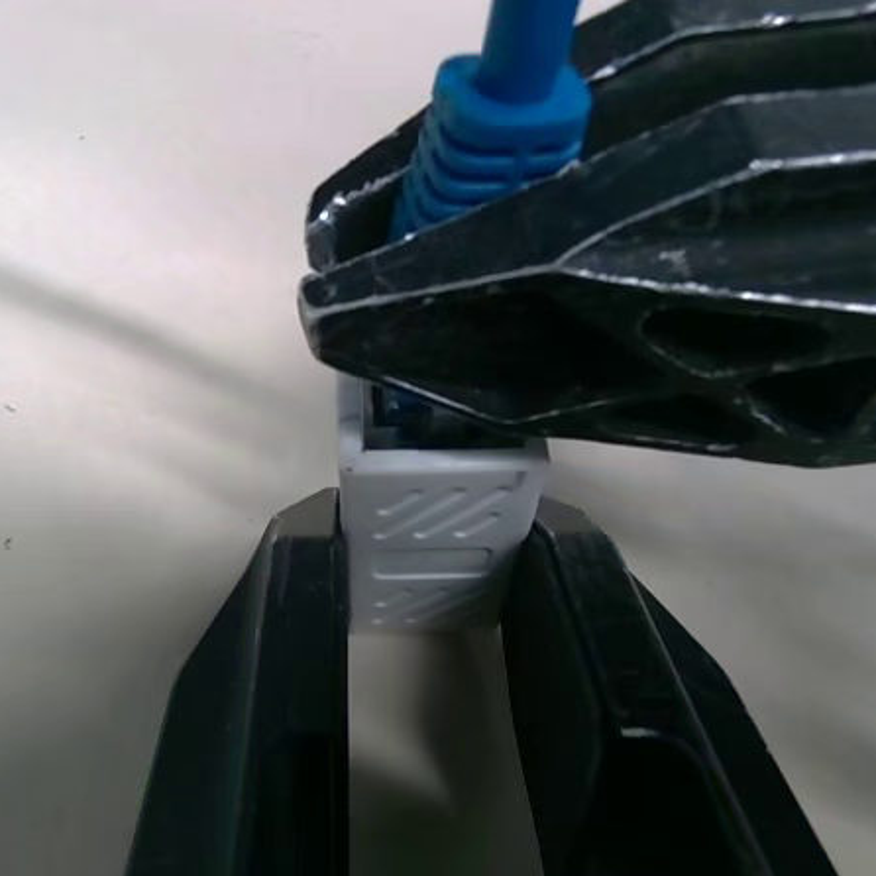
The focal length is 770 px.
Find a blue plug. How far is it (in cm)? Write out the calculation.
Position in the image: (505, 118)
Opposite edges: (433, 105), (580, 150)
Apparent size = sqrt((580 - 433)**2 + (150 - 105)**2) = 154 px
True size ~ 1.2 cm
Depth = focal length * true size / apparent size = 770 * 1.2 / 154 = 6.0 cm
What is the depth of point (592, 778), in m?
0.061
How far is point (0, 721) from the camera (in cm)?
8.9
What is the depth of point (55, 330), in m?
0.126
